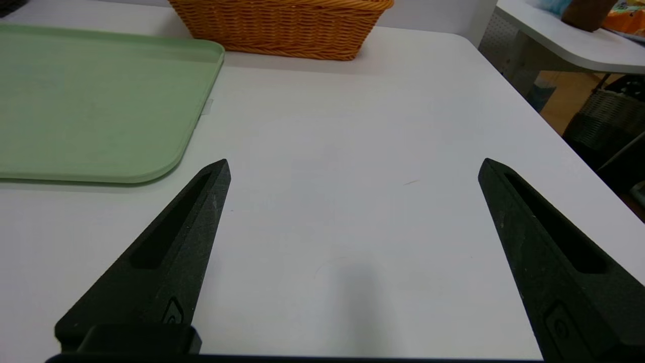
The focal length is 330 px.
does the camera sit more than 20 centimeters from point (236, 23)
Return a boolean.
True

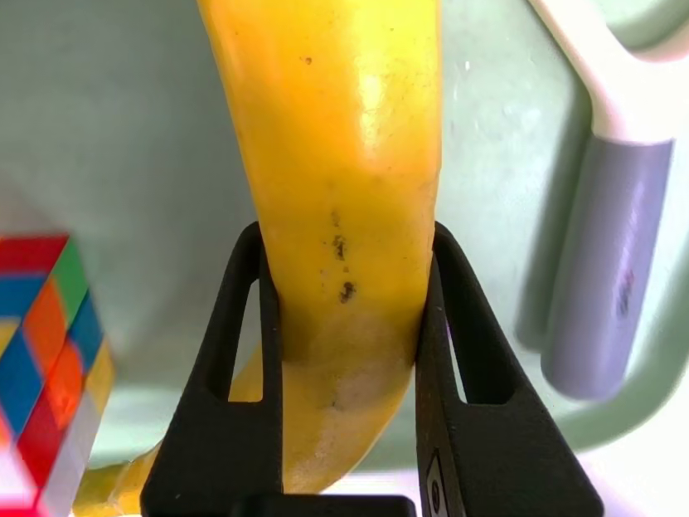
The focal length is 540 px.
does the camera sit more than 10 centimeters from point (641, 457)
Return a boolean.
True

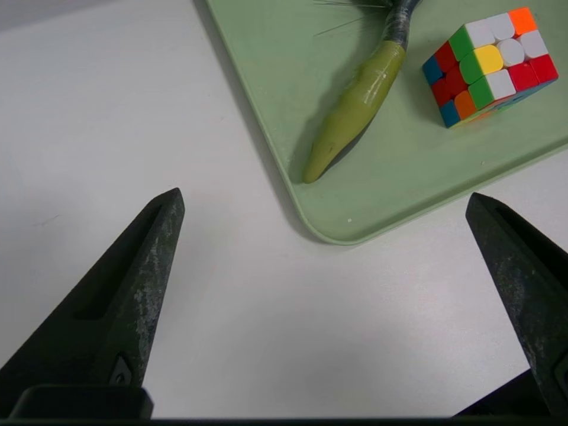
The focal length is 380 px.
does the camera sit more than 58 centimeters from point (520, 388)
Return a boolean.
False

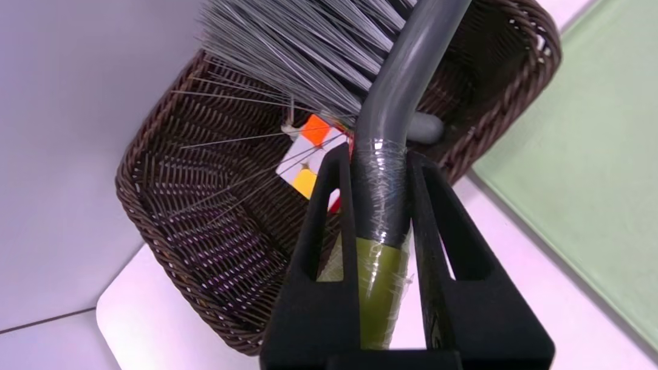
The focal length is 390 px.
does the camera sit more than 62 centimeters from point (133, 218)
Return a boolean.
False

